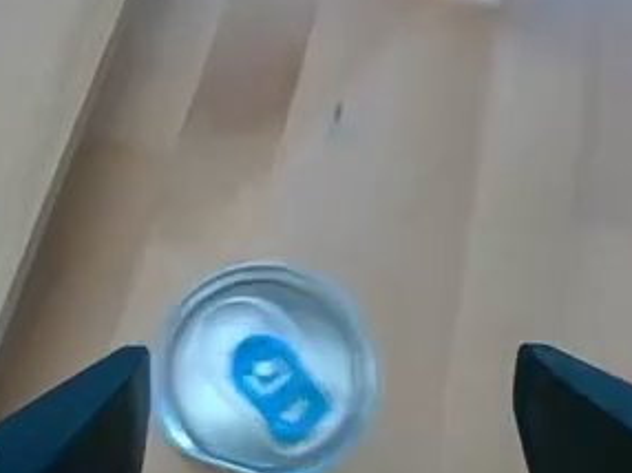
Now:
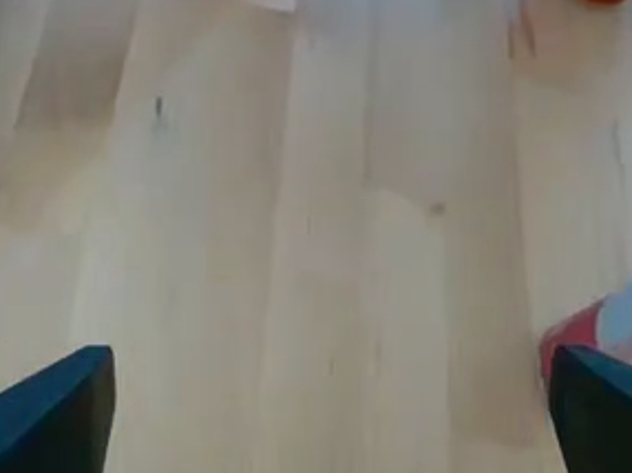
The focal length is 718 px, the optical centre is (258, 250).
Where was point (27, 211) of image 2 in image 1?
[188, 227]
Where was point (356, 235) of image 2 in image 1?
[564, 275]
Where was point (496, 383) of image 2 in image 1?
out of view
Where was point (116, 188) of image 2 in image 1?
[284, 207]
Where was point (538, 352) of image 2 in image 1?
out of view
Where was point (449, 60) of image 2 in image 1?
out of view
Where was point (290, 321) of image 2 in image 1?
[476, 375]
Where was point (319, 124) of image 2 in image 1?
[523, 139]
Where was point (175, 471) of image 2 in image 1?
out of view
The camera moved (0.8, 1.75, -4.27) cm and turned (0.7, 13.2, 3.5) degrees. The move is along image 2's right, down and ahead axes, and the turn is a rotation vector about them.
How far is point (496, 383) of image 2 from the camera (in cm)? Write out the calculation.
Same point in image 1: out of view, so can't triangulate
Estimated depth ≈ 36.1 cm
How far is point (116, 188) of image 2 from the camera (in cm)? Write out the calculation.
Same point in image 1: (284, 207)
Lens distortion: small
Corrected for the turn = (284, 207) rotated by (-0.7, -13.2, -3.5) degrees = (114, 219)
Disparity in y = 219 - 188 = 31 px
Pixels from centre = 219 - 250 = -31 px
Depth = (focal length * move down - pixels from centre * move ahead) / disparity = (718 * 1.75 - (-31) * (-4.27)) / 31 = (1256.5 - 132.37) / 31 = 1124.13 / 31 = 36.3 cm
